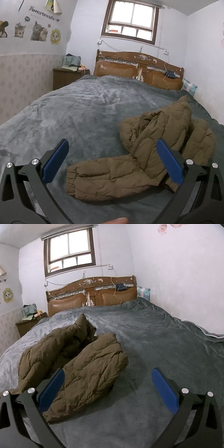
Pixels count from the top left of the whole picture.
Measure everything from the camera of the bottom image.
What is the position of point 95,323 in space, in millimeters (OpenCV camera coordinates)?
(-172, -133, 1114)

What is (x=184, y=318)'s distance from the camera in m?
0.860

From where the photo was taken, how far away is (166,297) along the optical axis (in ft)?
3.605

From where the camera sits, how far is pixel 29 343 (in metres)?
0.784

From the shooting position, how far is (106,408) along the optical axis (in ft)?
0.980

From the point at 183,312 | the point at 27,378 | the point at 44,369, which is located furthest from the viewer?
the point at 183,312

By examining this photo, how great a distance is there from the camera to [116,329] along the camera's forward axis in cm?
92.6

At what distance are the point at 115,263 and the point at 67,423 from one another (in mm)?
2400

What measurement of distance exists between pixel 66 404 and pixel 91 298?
6.308ft

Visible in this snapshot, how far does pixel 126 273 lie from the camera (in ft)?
6.361

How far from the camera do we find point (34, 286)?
1757mm

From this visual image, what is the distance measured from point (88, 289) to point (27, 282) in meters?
1.598

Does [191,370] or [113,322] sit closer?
[191,370]

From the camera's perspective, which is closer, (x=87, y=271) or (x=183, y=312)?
(x=183, y=312)

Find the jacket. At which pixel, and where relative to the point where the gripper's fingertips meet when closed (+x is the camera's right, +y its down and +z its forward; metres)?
[80, 362], offset (-0.112, 0.056, 0.238)

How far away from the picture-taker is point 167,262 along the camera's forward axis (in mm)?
850

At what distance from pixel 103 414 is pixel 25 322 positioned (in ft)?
7.274

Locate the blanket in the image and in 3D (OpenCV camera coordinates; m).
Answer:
(159, 344), at (0.306, 0.056, 0.637)

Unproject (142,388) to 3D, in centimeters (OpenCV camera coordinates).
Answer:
(12.0, 20.5, 36.5)
